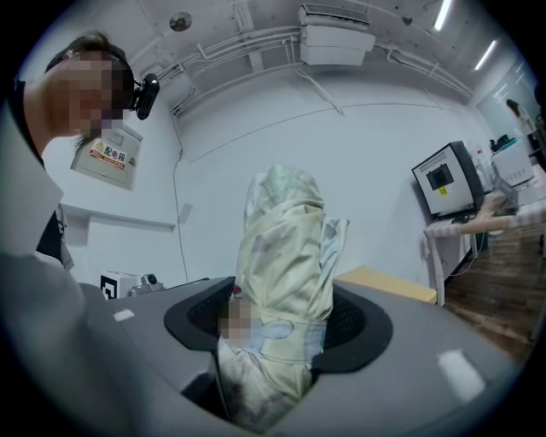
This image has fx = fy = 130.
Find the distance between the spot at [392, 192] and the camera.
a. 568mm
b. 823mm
b
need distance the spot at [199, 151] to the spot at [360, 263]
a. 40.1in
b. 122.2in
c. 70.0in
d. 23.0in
c
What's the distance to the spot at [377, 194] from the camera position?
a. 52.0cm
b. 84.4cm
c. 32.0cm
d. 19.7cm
b
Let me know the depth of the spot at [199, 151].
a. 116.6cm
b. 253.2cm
a
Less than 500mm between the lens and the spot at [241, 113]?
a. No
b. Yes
a
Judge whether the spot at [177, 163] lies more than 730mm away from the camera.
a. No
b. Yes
b
